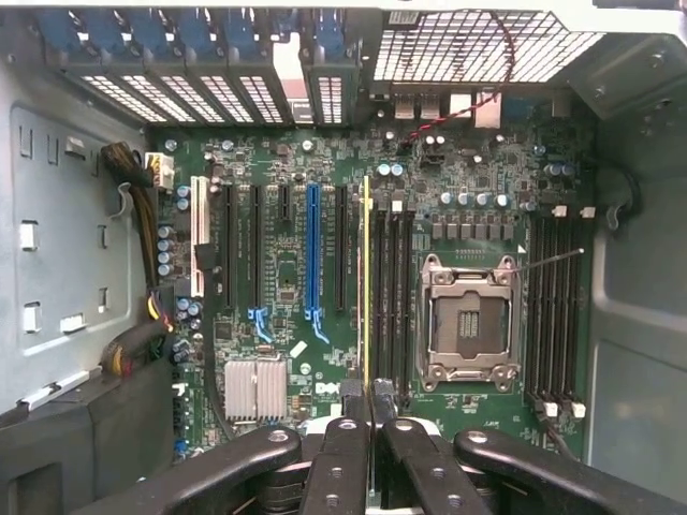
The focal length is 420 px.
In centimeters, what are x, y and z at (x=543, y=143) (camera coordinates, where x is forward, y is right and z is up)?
(31.0, 14.9, 8.8)

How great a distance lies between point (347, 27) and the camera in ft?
0.616

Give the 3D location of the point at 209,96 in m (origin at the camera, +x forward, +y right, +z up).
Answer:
(0.241, -0.076, 0.096)

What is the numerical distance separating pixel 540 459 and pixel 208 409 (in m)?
0.278

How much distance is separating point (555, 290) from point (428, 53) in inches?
7.61

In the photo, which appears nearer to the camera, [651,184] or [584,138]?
[651,184]

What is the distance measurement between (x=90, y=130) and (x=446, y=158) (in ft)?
0.758

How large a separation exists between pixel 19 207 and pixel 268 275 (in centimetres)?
15.9

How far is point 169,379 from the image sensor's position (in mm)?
290

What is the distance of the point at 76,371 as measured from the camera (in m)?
0.229

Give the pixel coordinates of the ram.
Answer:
(365,279)

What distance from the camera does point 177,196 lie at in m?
0.308

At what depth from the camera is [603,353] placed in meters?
0.300

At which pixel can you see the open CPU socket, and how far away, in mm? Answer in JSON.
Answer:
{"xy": [464, 323], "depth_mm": 312}

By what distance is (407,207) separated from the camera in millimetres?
294

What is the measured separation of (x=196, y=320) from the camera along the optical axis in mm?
313

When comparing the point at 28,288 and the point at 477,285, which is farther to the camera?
the point at 477,285

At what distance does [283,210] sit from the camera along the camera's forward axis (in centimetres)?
30.3
